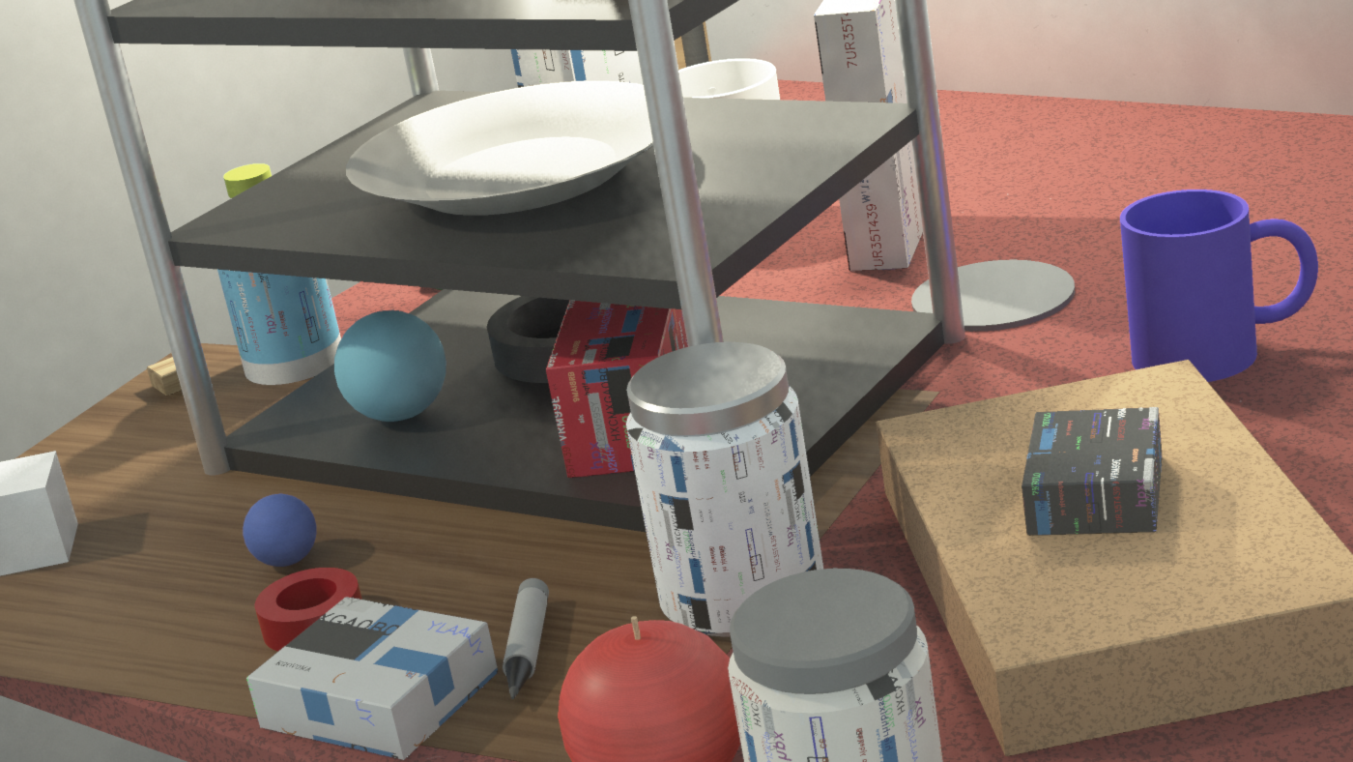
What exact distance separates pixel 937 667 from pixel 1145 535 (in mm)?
113

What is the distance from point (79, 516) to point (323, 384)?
0.575 feet

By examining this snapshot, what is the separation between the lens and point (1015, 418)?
1.152 meters

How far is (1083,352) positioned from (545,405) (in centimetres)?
32.0

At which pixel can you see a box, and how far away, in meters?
[871,76], 1.423 meters

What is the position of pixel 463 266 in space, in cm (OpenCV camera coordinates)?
(-11.3, -6.1, 118.2)

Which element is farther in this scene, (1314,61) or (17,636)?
(1314,61)

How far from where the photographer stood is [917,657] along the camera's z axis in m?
0.867

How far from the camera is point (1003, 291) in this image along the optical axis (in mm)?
1405

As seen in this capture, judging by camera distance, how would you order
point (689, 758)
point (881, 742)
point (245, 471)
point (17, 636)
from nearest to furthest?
point (881, 742) < point (689, 758) < point (17, 636) < point (245, 471)

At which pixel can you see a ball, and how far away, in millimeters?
[279, 530], 1206 millimeters

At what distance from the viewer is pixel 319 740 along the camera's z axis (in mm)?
1059

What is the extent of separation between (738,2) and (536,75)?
0.388m

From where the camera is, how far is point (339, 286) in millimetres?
1899

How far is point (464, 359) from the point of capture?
1415 millimetres

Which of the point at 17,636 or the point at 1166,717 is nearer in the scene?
the point at 1166,717

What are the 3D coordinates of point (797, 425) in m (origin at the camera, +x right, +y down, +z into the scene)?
(0.058, 0.021, 1.066)

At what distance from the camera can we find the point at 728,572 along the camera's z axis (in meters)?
1.064

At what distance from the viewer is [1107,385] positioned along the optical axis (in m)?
1.170
